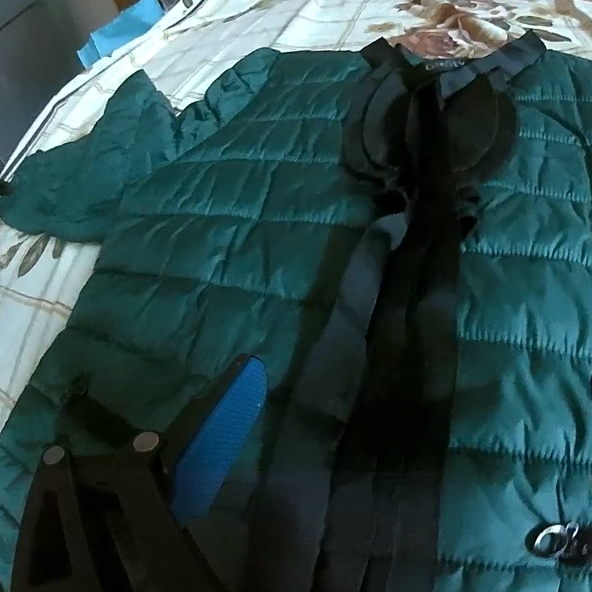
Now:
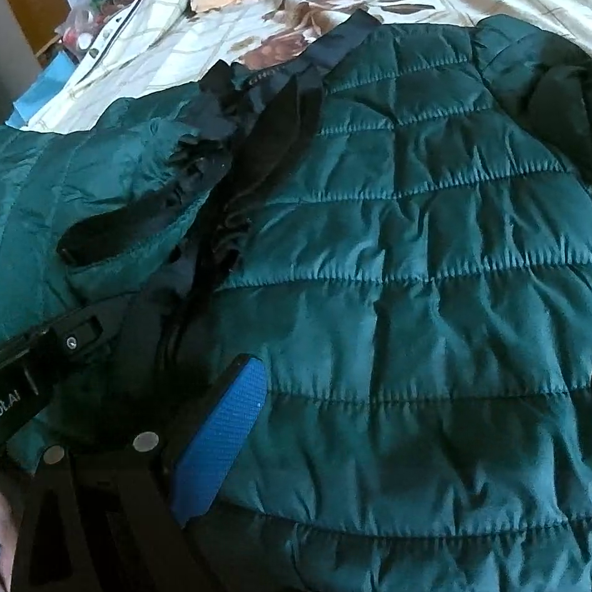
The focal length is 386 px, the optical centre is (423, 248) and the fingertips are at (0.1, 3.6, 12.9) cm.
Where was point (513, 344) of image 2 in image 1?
out of view
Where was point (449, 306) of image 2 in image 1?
out of view
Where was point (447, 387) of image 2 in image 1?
out of view
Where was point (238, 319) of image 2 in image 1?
[487, 277]
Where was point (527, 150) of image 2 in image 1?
out of view
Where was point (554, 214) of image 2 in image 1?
out of view
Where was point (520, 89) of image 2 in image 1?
out of view
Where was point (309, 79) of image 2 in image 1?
[495, 81]
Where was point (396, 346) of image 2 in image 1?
out of view
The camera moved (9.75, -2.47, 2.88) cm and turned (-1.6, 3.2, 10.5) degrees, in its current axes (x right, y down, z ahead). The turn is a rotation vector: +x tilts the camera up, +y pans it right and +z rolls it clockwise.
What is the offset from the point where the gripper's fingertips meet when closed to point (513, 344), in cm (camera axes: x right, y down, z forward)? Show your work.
In image 1: out of view, so can't triangulate
Depth ≈ 13.1 cm
Right of the camera ≈ 3.2 cm
Down from the camera ≈ 3.4 cm
Offset = (right, down, depth) − fingertips = (3.2, 3.4, 13.1) − (0.1, 3.6, 12.9) = (3.1, -0.2, 0.2) cm
If I closed now, would that point be between the fingertips? maybe
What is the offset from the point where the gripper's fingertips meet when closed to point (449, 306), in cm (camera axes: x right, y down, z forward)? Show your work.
In image 1: out of view, so can't triangulate
Depth ≈ 14.4 cm
Right of the camera = (x − centre x) × depth ÷ focal length = (449 − 423) × 14.4 ÷ 386 = 1.0 cm
Down from the camera = (y − centre y) × depth ÷ focal length = (306 − 248) × 14.4 ÷ 386 = 2.2 cm
Offset = (right, down, depth) − fingertips = (1.0, 2.2, 14.4) − (0.1, 3.6, 12.9) = (0.9, -1.4, 1.5) cm
If I closed now, would that point be between the fingertips? no
